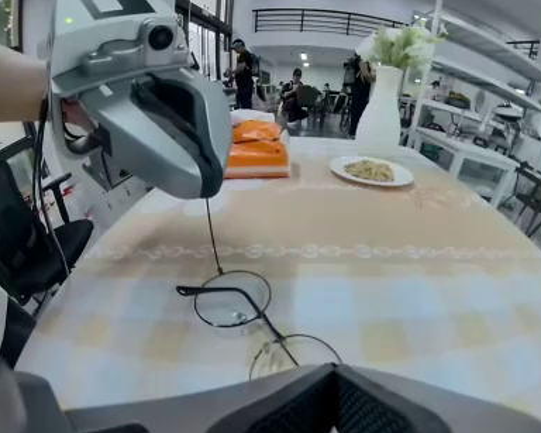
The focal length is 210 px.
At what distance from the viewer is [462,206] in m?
0.25

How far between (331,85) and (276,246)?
181.67 inches

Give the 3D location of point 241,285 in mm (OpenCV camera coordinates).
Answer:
(-25, 54, 169)

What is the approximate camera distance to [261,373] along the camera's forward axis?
0.350ft

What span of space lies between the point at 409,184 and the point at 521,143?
316.1 cm

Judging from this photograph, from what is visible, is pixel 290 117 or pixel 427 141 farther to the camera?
pixel 290 117

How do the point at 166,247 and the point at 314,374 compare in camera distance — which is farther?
the point at 166,247

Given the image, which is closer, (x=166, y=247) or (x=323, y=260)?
(x=323, y=260)

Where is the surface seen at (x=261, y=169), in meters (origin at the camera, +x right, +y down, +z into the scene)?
(-0.016, -0.075, 0.358)

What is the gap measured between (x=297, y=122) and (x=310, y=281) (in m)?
4.24

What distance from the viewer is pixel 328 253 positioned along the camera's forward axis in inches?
7.46

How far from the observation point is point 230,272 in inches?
7.21

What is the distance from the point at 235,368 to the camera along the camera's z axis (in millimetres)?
111

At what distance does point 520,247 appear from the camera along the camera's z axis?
0.15 metres

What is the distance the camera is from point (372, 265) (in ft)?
0.55

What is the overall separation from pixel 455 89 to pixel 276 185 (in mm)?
3041

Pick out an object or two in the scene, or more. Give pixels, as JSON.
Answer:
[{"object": "glasses", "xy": [254, 318]}]

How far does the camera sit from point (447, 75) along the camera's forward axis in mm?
1706
